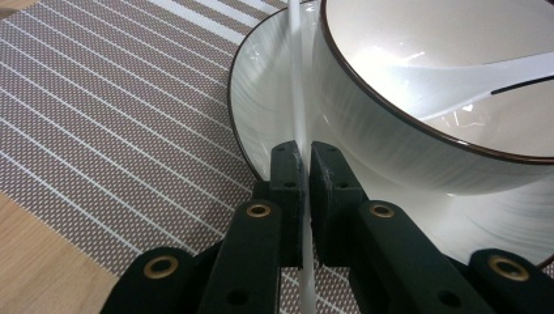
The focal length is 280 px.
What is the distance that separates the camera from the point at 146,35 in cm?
19.5

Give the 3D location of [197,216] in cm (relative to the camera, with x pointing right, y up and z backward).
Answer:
(-3.8, -2.8, -13.4)

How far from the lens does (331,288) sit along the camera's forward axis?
0.12 metres

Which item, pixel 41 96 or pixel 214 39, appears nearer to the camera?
pixel 41 96

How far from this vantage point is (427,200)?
0.14m

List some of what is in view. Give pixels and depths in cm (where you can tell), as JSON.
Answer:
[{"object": "striped placemat", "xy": [132, 98], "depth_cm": 16.6}, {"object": "thin white chopstick", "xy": [297, 79]}, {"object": "plate", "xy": [261, 98], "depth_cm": 15.6}, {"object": "white spoon", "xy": [472, 73], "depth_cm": 12.7}, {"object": "dark-rimmed white bowl", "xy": [393, 138], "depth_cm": 8.9}]

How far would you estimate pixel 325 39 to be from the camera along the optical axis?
0.10 metres

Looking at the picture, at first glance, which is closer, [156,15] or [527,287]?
[527,287]

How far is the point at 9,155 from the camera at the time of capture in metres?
0.14

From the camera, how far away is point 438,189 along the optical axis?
10.2cm

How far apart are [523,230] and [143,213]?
0.17 metres

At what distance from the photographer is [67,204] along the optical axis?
131mm

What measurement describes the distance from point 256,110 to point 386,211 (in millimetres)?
93

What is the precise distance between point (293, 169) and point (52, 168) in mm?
126

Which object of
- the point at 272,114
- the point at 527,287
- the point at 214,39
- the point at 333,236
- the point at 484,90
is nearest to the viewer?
the point at 527,287

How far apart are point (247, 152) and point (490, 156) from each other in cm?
7.8

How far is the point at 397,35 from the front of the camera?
145 millimetres

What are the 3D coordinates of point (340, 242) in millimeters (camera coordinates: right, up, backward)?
(18, -24, -80)
